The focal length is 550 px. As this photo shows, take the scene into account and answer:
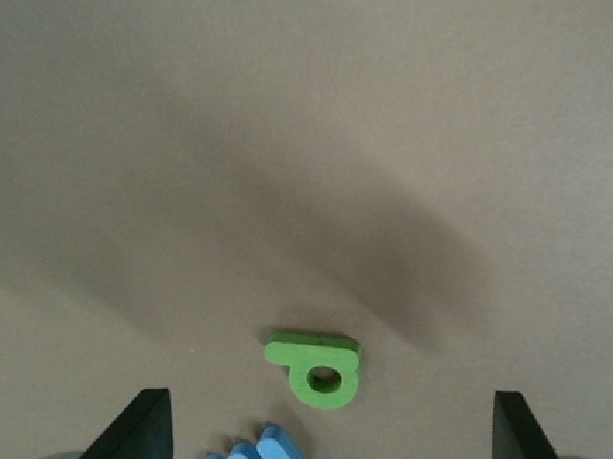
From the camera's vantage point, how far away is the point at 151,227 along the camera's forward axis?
191mm

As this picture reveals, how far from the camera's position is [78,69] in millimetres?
180

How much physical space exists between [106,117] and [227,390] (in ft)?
0.340

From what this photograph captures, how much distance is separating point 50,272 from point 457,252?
0.142 m

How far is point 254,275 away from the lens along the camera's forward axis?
7.44 inches

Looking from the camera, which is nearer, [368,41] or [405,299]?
[368,41]

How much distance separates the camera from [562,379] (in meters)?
0.179

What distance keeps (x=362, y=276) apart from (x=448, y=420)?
0.062 meters

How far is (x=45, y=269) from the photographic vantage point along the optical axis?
0.666ft

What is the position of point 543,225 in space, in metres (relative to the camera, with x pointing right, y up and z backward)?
(0.075, 0.001, -0.166)

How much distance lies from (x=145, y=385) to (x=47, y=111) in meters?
0.102

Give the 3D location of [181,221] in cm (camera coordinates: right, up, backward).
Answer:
(-4.1, 0.3, -18.8)

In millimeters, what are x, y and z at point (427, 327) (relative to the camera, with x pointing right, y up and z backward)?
(41, -33, -183)

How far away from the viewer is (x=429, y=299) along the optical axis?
180mm

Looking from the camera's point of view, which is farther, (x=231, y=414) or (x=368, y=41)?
(x=231, y=414)

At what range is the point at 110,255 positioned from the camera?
0.197 metres

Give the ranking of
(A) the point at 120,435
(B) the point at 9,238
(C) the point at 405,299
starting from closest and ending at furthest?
(A) the point at 120,435 → (C) the point at 405,299 → (B) the point at 9,238

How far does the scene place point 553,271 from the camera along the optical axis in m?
0.169

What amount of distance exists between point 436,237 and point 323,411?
7.7 cm

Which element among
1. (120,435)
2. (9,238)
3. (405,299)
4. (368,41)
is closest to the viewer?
(120,435)

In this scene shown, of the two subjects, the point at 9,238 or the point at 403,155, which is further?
the point at 9,238

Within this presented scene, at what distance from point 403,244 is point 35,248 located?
0.420 feet

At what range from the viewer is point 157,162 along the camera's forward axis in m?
0.184
